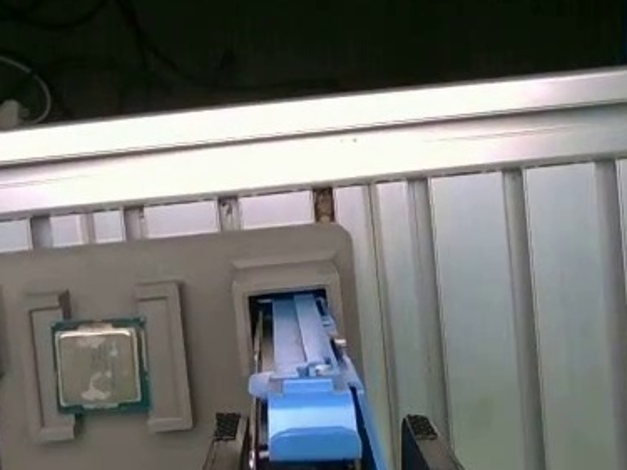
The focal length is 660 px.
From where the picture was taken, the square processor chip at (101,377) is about 259 mm away.
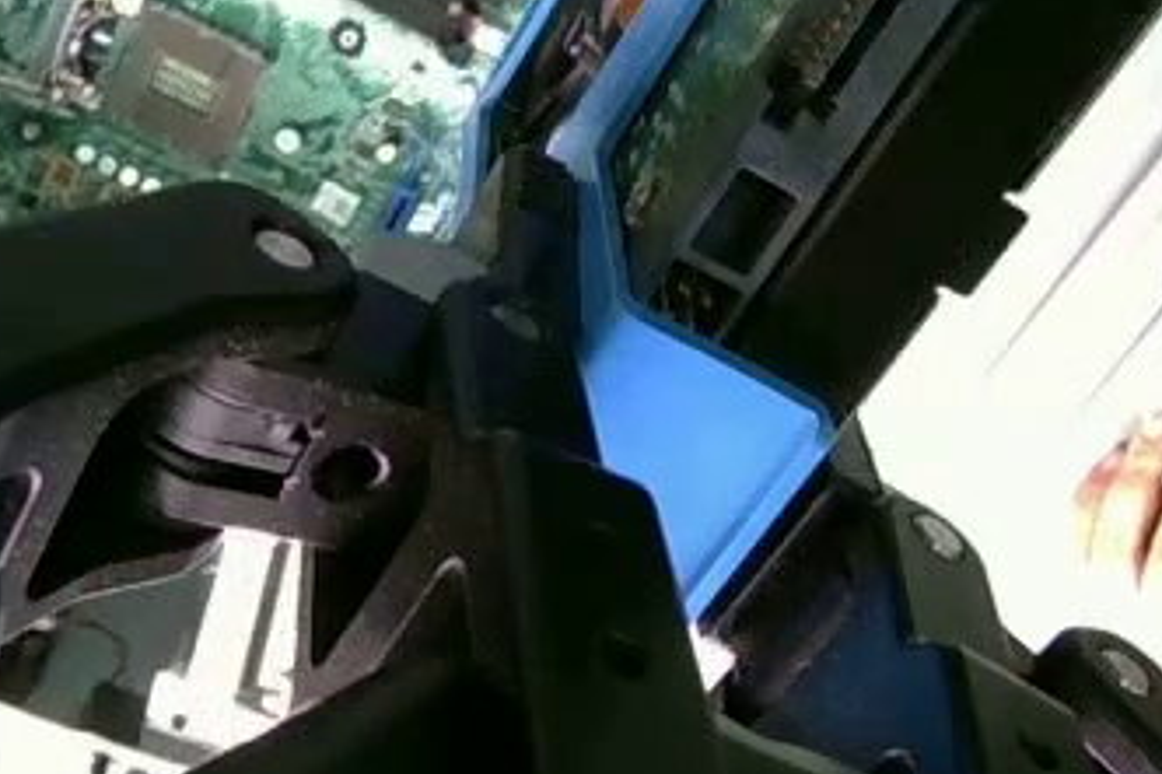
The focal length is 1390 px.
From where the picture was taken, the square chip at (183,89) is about 428 mm away.
